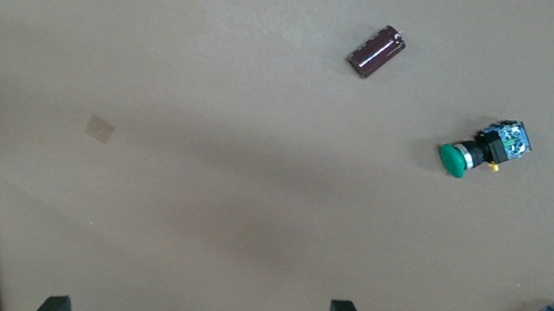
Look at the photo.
If a cursor that belongs on the green-capped button at (480, 151) sat on the small brown cylinder at (377, 50) instead, which way would it be off, left or right?
Answer:
left
Reading the picture like a line of English text, which of the small brown cylinder at (377, 50) or the green-capped button at (480, 151) would you reach last?
Answer:
the green-capped button
